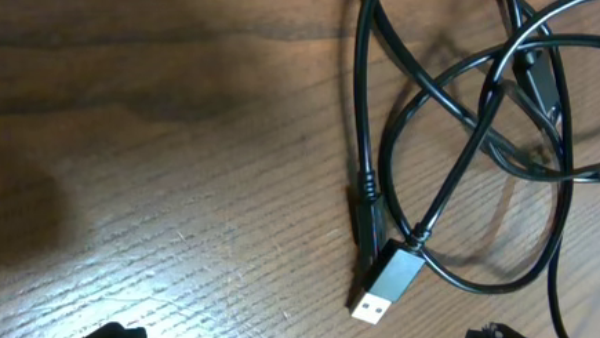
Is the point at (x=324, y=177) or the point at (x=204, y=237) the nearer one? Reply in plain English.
The point at (x=204, y=237) is closest.
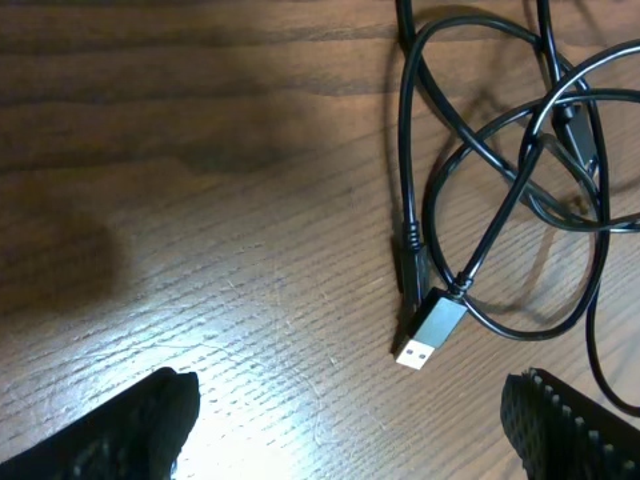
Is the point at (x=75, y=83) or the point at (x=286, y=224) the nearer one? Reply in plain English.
The point at (x=75, y=83) is closest.
